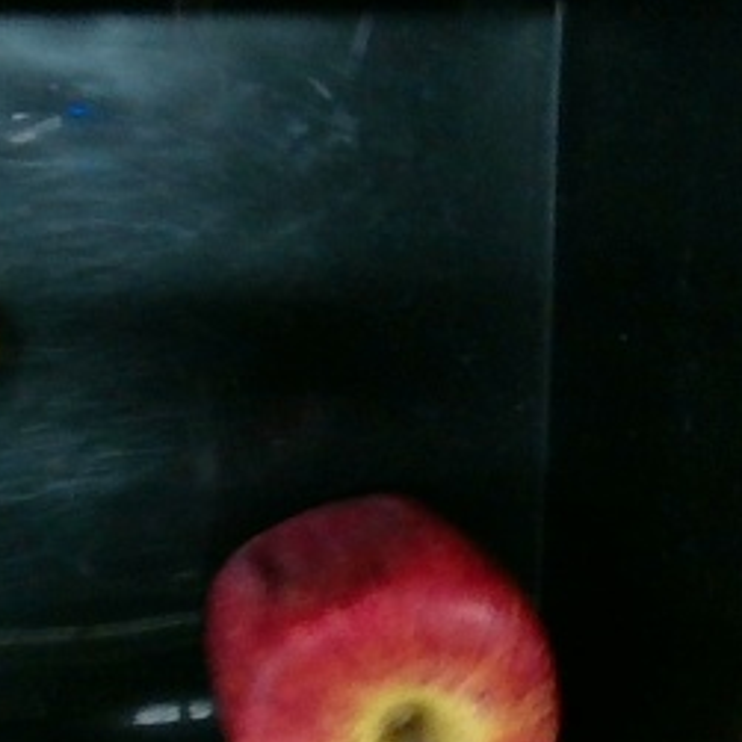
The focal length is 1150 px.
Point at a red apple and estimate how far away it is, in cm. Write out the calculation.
Position in the image: (385, 690)
Endpoints: (222, 728), (548, 655)
Size in the image = √((548 - 222)² + (728 - 655)²) = 334 px
Real size ≈ 6.2 cm
Depth = focal length · real size / size in the image = 1150 · 6.2 / 334 = 21.3 cm
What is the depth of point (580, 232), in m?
0.241
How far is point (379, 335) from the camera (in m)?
0.252
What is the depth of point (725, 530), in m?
0.197
